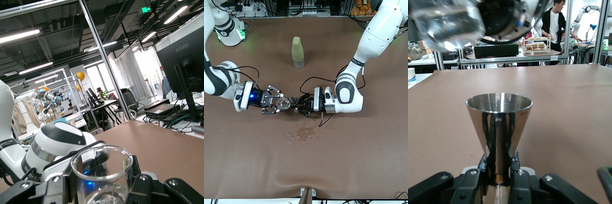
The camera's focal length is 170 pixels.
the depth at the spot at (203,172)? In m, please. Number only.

0.462

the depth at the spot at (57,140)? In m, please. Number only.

0.308

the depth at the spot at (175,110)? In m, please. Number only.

1.081

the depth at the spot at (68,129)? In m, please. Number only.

0.344

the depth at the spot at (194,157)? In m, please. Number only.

0.550

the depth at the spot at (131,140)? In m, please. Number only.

0.956

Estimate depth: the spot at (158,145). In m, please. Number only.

0.751

